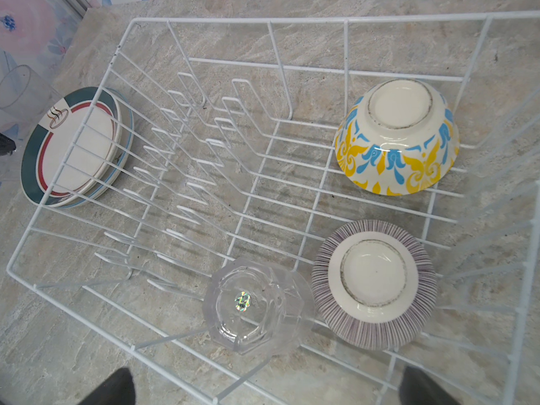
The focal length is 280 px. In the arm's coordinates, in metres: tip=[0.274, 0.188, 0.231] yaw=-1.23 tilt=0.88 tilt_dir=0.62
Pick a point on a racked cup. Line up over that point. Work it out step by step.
Racked cup: at (255, 309)
Spot straight below the gripper: (329, 354)
Offset right in the picture ≈ -0.042 m
Offset up in the picture ≈ 0.032 m
Picture right, in the arm's axes = (cos(yaw), sin(yaw)) = (cos(-1.23), sin(-1.23)) = (0.334, -0.942)
Picture up, in the arm's axes = (-sin(yaw), cos(yaw)) = (0.942, 0.334)
Move = offset right · picture right + offset up · picture up = -0.042 · (0.334, -0.942) + 0.032 · (0.942, 0.334) = (0.016, 0.050) m
New position = tip + move = (0.274, 0.188) + (0.016, 0.050) = (0.290, 0.238) m
Distance to move = √(0.016² + 0.050²) = 0.052 m
Lined up already (within 0.02 m)? 0.052 ≥ 0.02, so no
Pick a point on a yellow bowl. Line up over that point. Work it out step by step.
Yellow bowl: at (397, 138)
Spot straight below the gripper: (329, 354)
Offset right in the picture ≈ 0.081 m
Offset up in the picture ≈ 0.169 m
Picture right, in the arm's axes = (cos(yaw), sin(yaw)) = (cos(-1.23), sin(-1.23)) = (0.334, -0.942)
Picture up, in the arm's axes = (-sin(yaw), cos(yaw)) = (0.942, 0.334)
Move = offset right · picture right + offset up · picture up = 0.081 · (0.334, -0.942) + 0.169 · (0.942, 0.334) = (0.186, -0.020) m
New position = tip + move = (0.274, 0.188) + (0.186, -0.020) = (0.460, 0.168) m
Distance to move = √(0.186² + (-0.020)²) = 0.187 m
Lined up already (within 0.02 m)? 0.187 ≥ 0.02, so no
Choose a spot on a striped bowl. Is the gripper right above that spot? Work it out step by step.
Striped bowl: at (372, 284)
Spot straight below the gripper: (329, 354)
Offset right in the picture ≈ 0.044 m
Offset up in the picture ≈ 0.049 m
Picture right, in the arm's axes = (cos(yaw), sin(yaw)) = (cos(-1.23), sin(-1.23)) = (0.334, -0.942)
Picture up, in the arm's axes = (-sin(yaw), cos(yaw)) = (0.942, 0.334)
Move = offset right · picture right + offset up · picture up = 0.044 · (0.334, -0.942) + 0.049 · (0.942, 0.334) = (0.061, -0.025) m
New position = tip + move = (0.274, 0.188) + (0.061, -0.025) = (0.335, 0.163) m
Distance to move = √(0.061² + (-0.025)²) = 0.066 m
Lined up (within 0.02 m)? 0.066 ≥ 0.02, so no
